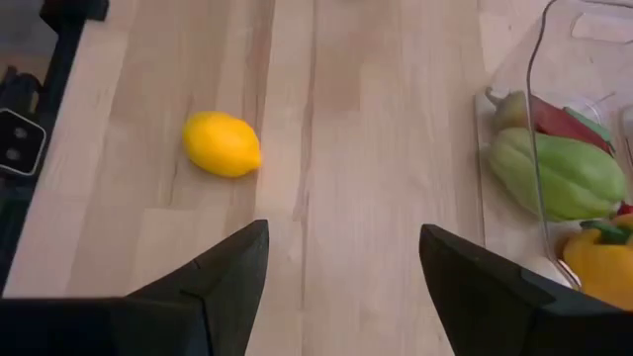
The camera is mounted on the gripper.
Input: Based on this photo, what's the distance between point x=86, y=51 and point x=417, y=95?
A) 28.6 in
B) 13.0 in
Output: B) 13.0 in
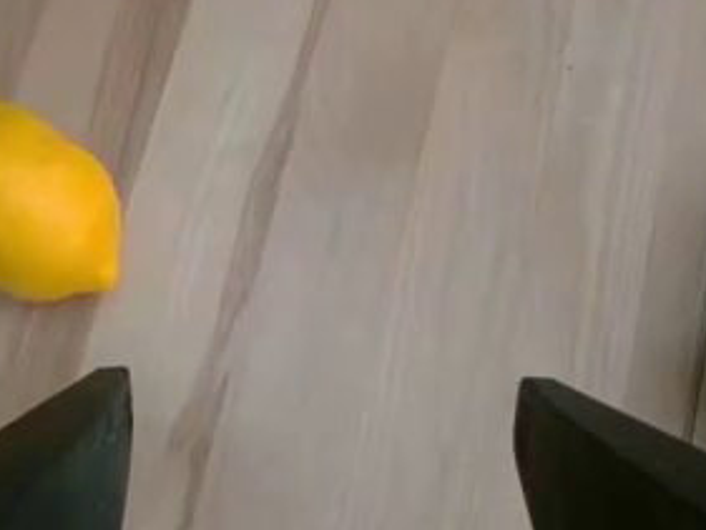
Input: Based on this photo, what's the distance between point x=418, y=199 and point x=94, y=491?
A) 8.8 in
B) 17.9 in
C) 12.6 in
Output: A) 8.8 in
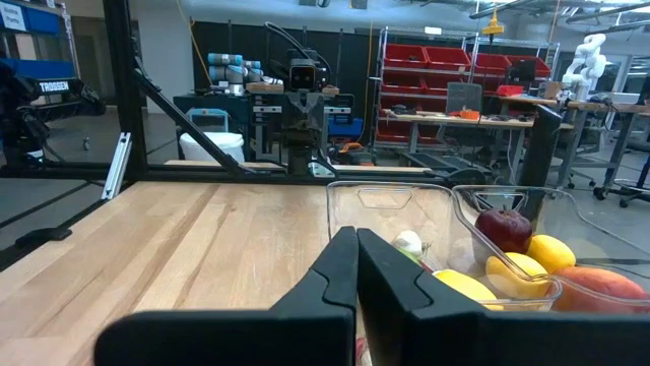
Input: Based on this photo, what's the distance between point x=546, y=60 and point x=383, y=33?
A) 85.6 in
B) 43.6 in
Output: A) 85.6 in
